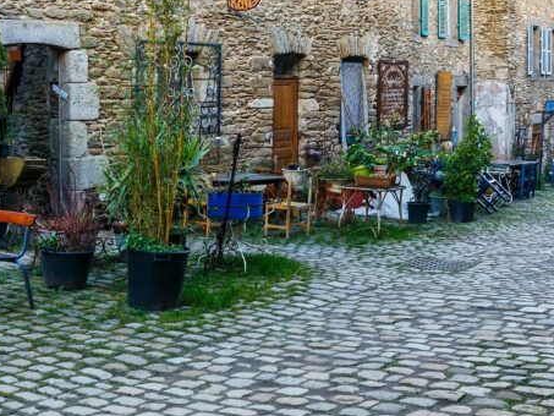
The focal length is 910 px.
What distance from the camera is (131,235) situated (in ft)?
23.9

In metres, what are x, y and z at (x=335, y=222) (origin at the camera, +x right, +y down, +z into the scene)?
(0.77, 0.18, 11.88)

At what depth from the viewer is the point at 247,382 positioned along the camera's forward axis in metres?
5.33

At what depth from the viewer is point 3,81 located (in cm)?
1167

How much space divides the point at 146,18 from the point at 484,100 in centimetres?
1037

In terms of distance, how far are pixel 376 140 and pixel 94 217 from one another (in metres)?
6.54

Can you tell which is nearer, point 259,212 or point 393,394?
point 393,394

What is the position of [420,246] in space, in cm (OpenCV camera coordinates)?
(164, 44, 1044)

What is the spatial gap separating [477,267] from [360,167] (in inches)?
129

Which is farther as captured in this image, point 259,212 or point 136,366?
point 259,212

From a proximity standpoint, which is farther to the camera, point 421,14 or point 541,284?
point 421,14

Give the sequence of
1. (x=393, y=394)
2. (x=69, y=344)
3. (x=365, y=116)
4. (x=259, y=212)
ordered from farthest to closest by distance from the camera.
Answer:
(x=365, y=116)
(x=259, y=212)
(x=69, y=344)
(x=393, y=394)

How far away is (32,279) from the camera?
26.5ft

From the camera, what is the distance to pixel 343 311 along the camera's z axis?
23.3 feet

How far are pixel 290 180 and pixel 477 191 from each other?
2.90 m

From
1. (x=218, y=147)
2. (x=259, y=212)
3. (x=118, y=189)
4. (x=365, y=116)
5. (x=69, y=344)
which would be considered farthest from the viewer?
(x=365, y=116)

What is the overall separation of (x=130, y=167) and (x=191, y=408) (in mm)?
2847

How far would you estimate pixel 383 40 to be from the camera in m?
15.5

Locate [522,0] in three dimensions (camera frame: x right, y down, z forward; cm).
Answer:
(569, -479, 2058)

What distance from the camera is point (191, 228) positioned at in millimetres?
9924

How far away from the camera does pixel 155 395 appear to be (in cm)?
512

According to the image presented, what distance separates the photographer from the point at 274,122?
13685 mm

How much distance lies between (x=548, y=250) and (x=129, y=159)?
16.9 feet
